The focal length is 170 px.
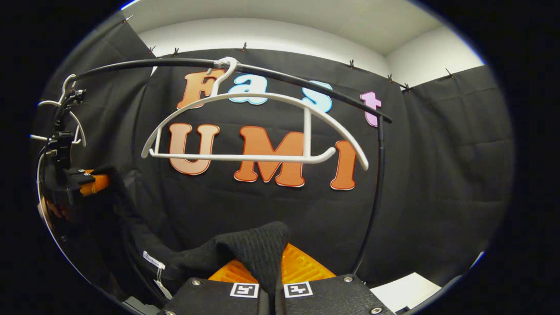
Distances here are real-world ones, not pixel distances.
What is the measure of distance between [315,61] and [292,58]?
170 millimetres

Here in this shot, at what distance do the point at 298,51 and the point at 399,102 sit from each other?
0.95 m

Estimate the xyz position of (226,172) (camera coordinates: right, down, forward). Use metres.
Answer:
(-0.281, 0.088, 0.830)

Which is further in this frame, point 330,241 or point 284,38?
point 284,38

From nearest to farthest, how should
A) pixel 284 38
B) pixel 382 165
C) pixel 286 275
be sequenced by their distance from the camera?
pixel 286 275
pixel 382 165
pixel 284 38

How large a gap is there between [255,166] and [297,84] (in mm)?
624

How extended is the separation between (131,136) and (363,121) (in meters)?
1.46

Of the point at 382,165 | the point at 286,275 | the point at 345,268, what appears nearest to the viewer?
the point at 286,275

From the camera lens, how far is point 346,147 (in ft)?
2.98

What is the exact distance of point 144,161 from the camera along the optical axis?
2.394 ft

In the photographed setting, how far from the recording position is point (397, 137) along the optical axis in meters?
0.97

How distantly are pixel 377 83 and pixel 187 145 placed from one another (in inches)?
56.53

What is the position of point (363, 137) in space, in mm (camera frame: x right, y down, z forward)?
(530, -148, 935)

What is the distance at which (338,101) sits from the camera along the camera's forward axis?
0.95 metres

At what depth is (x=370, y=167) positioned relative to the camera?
2.989ft

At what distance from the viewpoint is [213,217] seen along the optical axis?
786mm

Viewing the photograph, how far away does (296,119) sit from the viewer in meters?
0.92

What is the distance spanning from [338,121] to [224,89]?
2.358 ft

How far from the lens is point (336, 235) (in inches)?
31.70

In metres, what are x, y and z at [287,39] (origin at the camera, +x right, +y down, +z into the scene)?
(0.096, -1.176, 1.080)

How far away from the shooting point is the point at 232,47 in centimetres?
95.4

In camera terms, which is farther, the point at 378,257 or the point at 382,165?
the point at 378,257

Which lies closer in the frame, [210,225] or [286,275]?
[286,275]
